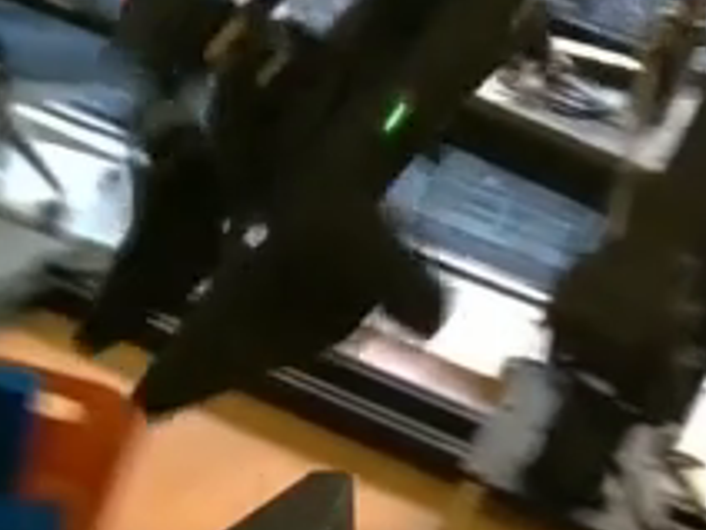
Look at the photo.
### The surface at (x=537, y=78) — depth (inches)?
Around 48.7 in.

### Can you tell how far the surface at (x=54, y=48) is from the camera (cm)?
Around 304.5 cm.

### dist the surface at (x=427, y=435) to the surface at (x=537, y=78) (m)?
Around 0.648 m.

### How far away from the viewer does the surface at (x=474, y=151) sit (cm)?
Around 113.2 cm.

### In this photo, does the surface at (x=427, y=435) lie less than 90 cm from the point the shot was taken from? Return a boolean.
True

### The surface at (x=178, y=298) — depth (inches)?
Around 16.7 in.

